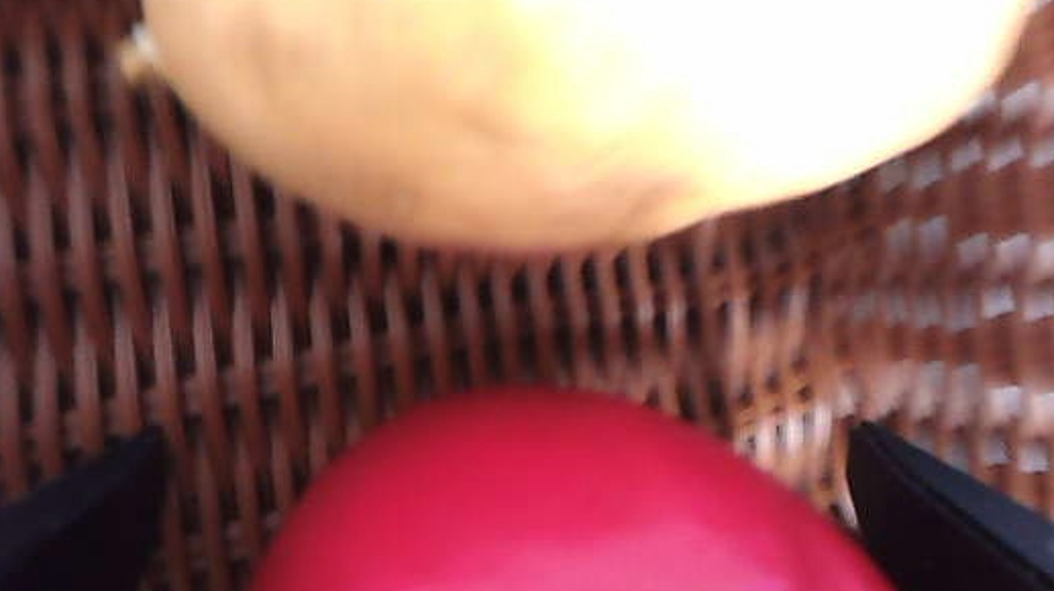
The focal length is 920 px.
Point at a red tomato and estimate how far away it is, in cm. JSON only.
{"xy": [524, 555], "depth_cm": 8.0}
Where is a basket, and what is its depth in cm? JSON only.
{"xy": [72, 276], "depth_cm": 13.1}
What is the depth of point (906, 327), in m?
0.144
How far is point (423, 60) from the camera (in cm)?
8.2
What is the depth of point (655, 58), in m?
0.080
